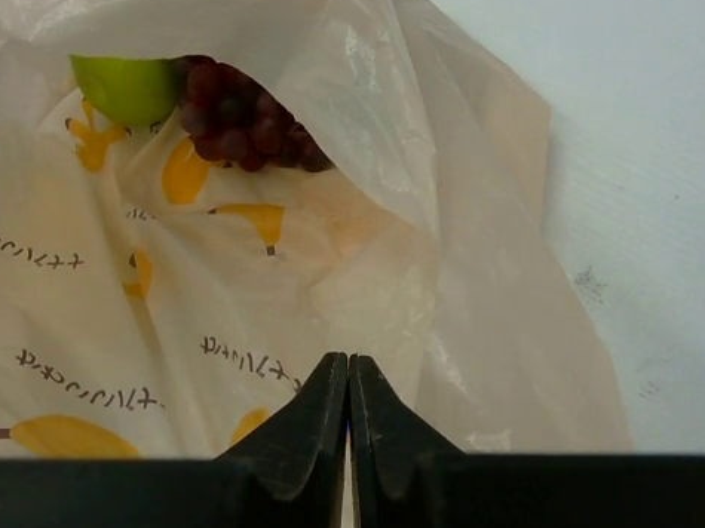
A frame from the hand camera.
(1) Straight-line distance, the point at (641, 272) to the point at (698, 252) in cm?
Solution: 2.8
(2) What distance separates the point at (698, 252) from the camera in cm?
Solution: 28.8
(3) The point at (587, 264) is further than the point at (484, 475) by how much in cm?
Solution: 26.9
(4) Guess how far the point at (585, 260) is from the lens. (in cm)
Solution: 30.2
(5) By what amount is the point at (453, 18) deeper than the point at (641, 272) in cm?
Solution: 8.2
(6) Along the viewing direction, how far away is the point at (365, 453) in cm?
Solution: 8.2
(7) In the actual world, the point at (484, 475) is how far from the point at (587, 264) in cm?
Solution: 29.2
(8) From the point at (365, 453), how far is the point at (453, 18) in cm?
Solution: 35.0
